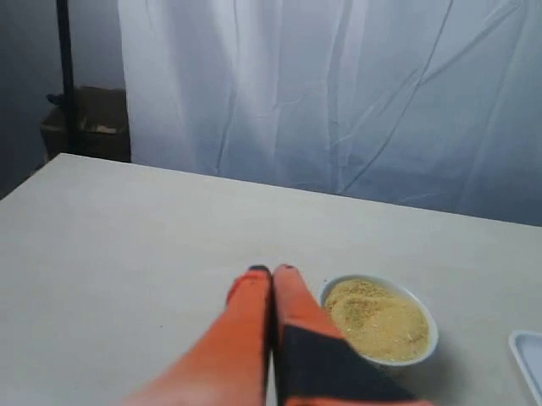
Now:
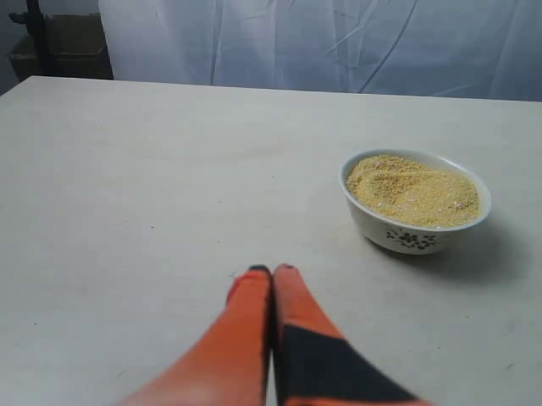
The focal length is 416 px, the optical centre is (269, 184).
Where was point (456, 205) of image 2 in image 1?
[409, 337]
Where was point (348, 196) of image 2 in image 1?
hidden
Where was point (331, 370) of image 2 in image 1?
on the gripper
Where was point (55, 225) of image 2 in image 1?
[80, 319]
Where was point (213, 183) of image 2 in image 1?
[214, 285]
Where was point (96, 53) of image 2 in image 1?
[118, 132]
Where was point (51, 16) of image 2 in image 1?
[79, 87]
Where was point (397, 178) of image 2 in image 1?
[366, 302]
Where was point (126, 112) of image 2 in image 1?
[143, 201]
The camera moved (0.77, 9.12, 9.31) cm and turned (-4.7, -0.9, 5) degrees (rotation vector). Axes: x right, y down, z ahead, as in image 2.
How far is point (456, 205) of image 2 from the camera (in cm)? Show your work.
Match in image 1: (409, 337)
Lens distortion: small
With the camera's turn undone = (409, 337) rotated by (4.7, 0.9, -5) degrees = (424, 287)
Disparity in y = 287 - 205 = 82 px
Pixels from centre = 287 - 184 = 103 px
Depth = (focal length · move down - pixels from centre · move ahead) / disparity = (416 · 9.12 - 103 · 9.31) / 82 = (3793.92 - 958.93) / 82 = 2834.99 / 82 = 34.6 cm
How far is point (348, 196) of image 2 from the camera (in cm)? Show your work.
Match in image 1: hidden, so can't triangulate
Depth ≈ 34.5 cm
